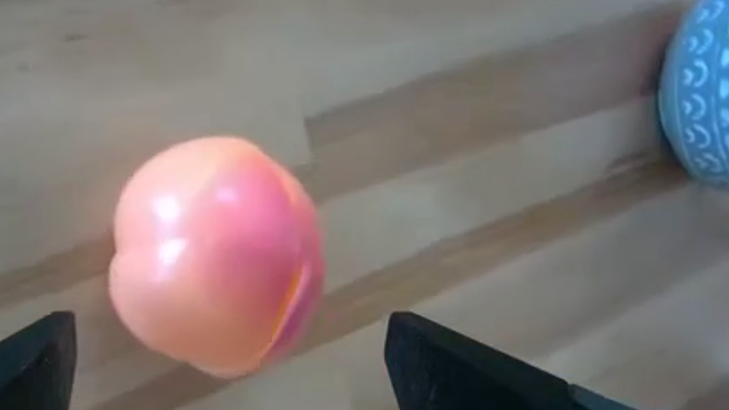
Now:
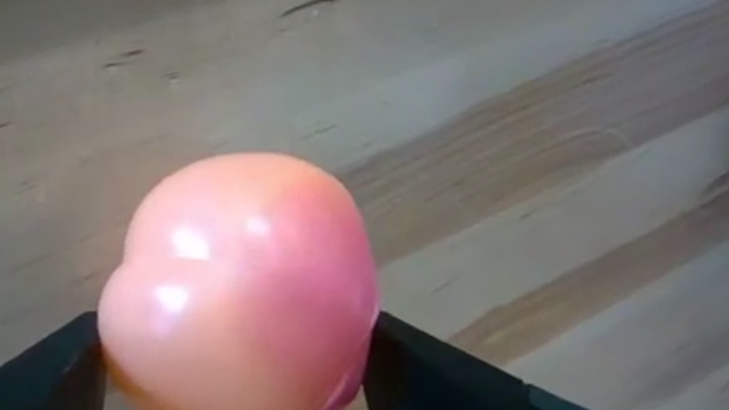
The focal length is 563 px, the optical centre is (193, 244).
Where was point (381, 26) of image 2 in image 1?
[364, 3]
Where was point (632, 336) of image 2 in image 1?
[550, 279]
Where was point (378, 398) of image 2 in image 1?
on the gripper
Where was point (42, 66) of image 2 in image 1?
out of view
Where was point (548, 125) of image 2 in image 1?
[487, 98]
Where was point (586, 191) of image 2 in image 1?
[515, 154]
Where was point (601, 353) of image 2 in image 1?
[526, 289]
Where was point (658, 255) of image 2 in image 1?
[571, 215]
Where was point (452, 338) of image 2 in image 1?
[410, 257]
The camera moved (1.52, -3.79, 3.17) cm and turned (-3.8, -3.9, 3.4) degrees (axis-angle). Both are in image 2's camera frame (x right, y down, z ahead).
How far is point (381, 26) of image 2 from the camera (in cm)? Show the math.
Match in image 1: (364, 3)
Lens distortion: small
With the camera's turn undone = (364, 3) rotated by (3.8, 3.9, -3.4) degrees = (396, -60)
Disparity in y = -60 - 26 = -86 px
Pixels from centre = -60 - 244 = -304 px
Depth = (focal length · move down - pixels from centre · move ahead) / disparity = (563 · (-3.79) - (-304) · 3.17) / (-86) = (-2133.77 - (-963.68)) / (-86) = -1170.09 / (-86) = 13.6 cm
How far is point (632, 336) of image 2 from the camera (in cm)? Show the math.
Match in image 1: (550, 279)
Lens distortion: too large to triangulate
Depth ≈ 17.3 cm
